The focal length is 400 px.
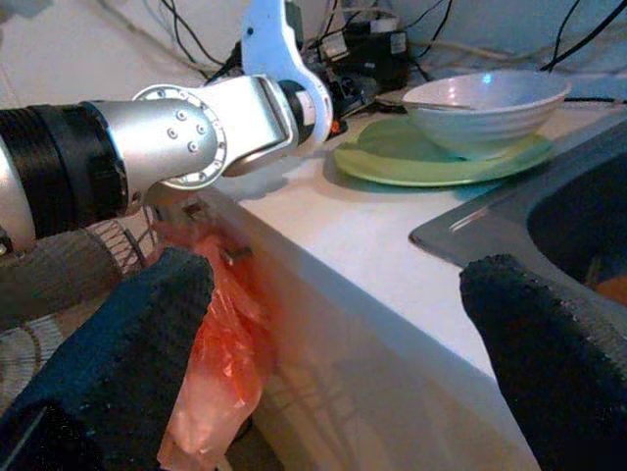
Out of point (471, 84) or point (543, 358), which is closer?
point (543, 358)

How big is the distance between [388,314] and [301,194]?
197 mm

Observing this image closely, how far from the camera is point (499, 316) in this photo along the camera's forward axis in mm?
84

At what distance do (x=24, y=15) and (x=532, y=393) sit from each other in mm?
827

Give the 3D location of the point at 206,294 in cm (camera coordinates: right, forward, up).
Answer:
(-2.6, 9.9, -1.6)

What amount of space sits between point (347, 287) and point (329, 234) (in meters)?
0.07

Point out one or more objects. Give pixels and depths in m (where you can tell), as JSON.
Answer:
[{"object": "bowl", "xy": [485, 104]}, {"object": "orange bag", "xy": [219, 342], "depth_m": 0.452}]

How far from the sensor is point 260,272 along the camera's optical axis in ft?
1.41

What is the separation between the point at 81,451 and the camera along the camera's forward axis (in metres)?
0.06

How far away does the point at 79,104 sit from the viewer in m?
0.19

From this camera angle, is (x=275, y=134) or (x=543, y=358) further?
(x=275, y=134)

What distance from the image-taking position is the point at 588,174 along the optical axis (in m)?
0.38

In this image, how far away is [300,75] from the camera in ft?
0.93

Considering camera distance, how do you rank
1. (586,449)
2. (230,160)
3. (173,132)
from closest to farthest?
(586,449) < (173,132) < (230,160)

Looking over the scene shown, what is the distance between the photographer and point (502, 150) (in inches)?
15.31

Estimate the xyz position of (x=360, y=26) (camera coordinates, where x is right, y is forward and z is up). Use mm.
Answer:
(97, 776, 403)

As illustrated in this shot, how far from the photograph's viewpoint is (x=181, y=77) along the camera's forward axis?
2.543ft

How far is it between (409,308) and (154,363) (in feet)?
0.62
